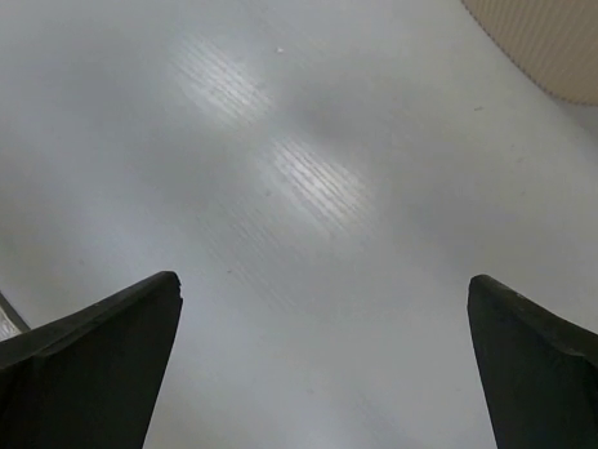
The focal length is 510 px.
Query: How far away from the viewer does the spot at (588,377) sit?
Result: 2.9 in.
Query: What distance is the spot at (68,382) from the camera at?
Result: 3.7 in.
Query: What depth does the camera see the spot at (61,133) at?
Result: 16.1 in.
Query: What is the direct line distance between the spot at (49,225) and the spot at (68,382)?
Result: 13.5 in.
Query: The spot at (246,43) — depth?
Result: 15.3 in.
